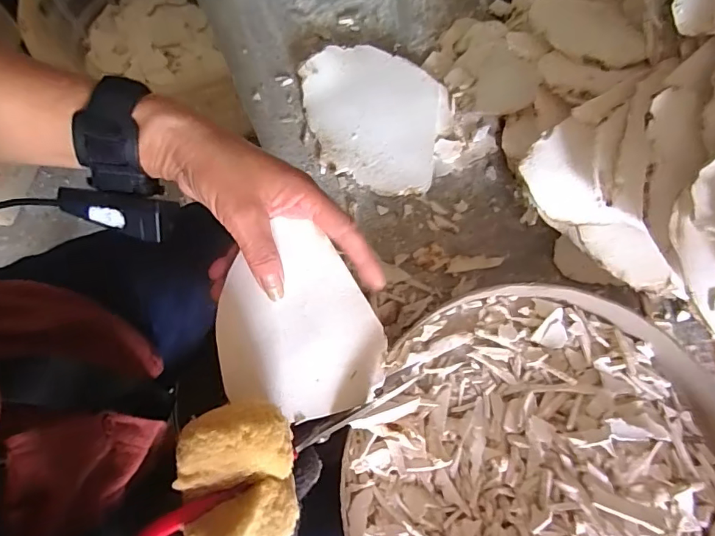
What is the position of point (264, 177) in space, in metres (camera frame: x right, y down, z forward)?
(-0.057, -0.055, 0.288)

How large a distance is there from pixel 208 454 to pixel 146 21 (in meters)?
1.155

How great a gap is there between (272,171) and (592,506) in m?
0.320

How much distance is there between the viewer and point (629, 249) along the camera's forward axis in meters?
0.383

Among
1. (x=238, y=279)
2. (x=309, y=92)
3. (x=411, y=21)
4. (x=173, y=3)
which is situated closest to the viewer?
(x=238, y=279)

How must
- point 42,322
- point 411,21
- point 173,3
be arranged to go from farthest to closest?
point 173,3, point 411,21, point 42,322

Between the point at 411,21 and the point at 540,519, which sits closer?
the point at 540,519

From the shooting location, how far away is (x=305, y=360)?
30.5 cm

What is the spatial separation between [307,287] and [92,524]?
20.3cm

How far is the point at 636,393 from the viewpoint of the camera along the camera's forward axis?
1.273 ft

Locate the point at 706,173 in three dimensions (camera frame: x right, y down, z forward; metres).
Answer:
(0.207, -0.056, 0.283)

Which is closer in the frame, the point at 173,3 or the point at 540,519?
the point at 540,519

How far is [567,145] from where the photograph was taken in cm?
38.3

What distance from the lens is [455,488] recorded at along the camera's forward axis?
0.356m

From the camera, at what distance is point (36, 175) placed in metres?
1.044

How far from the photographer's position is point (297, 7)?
0.519 metres

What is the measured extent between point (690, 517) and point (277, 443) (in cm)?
31.4

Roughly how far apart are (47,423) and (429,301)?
0.294 m

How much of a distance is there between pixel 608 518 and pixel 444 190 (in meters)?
0.296

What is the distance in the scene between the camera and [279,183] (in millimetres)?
295

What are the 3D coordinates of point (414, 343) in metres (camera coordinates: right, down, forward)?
(0.046, 0.062, 0.388)

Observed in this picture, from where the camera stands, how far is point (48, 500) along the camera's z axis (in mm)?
279

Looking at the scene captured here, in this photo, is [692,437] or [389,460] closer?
[389,460]
